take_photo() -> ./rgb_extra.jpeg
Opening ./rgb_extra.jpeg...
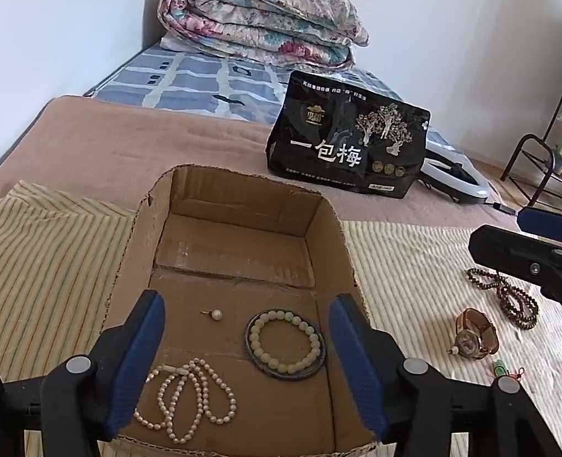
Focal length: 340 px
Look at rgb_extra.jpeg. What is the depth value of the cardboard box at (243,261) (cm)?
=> 32.7
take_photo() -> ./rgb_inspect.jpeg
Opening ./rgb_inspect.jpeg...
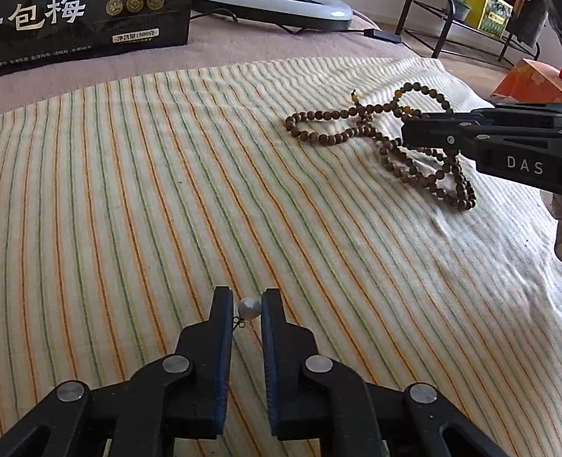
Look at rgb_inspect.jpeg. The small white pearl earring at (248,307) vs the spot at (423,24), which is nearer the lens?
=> small white pearl earring at (248,307)
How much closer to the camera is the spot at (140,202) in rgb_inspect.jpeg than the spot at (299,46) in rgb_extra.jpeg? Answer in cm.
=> 91.8
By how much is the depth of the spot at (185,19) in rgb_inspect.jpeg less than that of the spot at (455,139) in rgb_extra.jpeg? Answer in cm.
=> 165.3
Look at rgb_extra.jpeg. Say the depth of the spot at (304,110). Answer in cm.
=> 44.7
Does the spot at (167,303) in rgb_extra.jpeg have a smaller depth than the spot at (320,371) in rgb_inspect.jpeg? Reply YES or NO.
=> NO.
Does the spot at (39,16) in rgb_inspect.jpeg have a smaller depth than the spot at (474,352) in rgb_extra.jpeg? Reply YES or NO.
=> YES.
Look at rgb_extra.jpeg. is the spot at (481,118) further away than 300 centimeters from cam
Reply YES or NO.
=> NO.
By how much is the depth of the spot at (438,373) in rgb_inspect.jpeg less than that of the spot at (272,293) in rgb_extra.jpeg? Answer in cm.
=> 16.9
